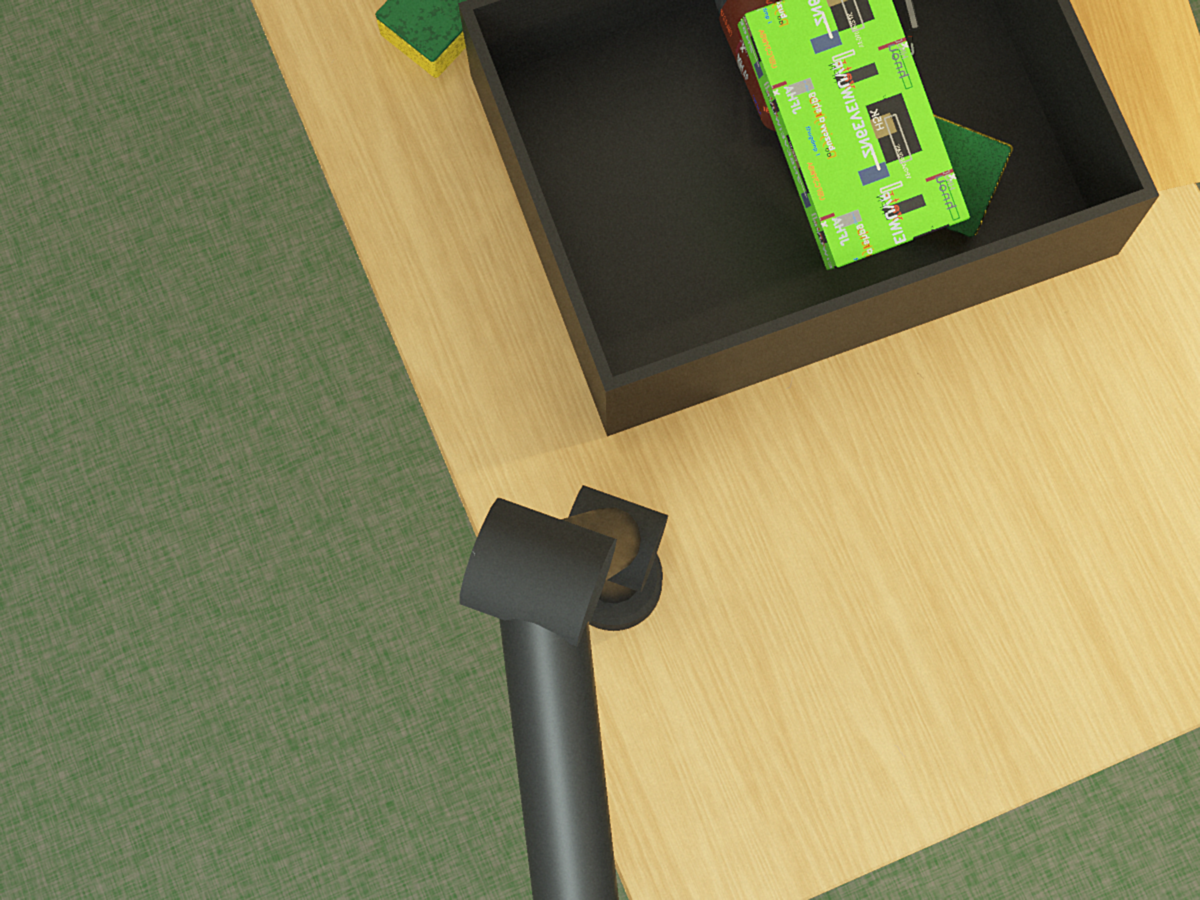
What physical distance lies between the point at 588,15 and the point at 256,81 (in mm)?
817

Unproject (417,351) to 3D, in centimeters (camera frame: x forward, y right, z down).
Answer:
(148.8, -13.3, -7.2)

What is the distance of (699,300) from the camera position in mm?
1491

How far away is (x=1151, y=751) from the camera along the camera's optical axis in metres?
2.035

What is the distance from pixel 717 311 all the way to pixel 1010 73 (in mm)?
290

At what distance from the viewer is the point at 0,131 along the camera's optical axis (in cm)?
221.1

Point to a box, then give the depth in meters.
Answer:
[852, 124], 1.396 meters

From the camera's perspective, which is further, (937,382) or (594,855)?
(937,382)

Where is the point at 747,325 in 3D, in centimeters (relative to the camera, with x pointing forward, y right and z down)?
(148.6, 10.7, -9.1)

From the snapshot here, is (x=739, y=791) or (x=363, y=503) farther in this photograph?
(x=363, y=503)

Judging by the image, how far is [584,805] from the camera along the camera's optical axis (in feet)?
3.074

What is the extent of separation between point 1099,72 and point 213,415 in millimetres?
1066

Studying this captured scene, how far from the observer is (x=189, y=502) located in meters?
2.108

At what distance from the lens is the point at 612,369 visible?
147.9cm

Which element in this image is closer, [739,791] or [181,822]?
[739,791]

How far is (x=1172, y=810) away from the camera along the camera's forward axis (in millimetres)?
2021

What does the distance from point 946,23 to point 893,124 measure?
7.26 inches

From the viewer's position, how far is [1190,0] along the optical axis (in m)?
2.231
